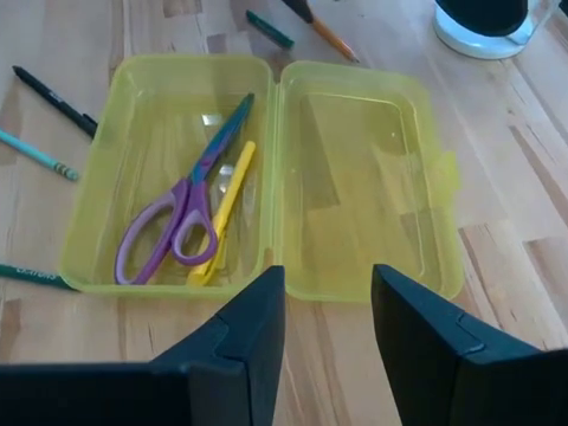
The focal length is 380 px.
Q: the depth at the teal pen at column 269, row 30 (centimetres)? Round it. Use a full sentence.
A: From the lens, the teal pen at column 269, row 30 is about 41 centimetres away.
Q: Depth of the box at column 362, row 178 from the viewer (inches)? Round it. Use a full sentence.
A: From the viewpoint of this photo, the box at column 362, row 178 is 13 inches away.
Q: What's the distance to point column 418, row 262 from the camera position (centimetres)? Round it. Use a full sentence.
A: Seen from the camera, point column 418, row 262 lies at a depth of 29 centimetres.
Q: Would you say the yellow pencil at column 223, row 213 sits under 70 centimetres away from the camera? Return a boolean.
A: True
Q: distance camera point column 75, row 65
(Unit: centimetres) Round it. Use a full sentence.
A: The range from the camera to point column 75, row 65 is 39 centimetres.
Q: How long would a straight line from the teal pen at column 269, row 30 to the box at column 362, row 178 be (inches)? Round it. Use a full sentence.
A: Going straight from the teal pen at column 269, row 30 to the box at column 362, row 178 covers 8 inches.
